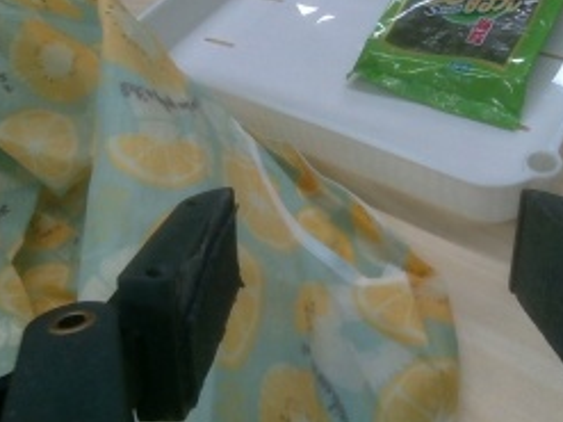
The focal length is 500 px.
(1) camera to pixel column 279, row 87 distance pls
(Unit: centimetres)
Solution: 34.4 cm
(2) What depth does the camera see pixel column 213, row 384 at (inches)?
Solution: 5.3 in
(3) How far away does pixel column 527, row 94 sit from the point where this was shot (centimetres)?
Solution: 27.3 cm
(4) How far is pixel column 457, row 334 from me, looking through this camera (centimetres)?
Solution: 21.2 cm
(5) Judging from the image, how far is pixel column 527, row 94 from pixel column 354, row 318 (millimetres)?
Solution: 175 mm
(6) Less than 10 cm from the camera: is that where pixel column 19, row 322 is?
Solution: No
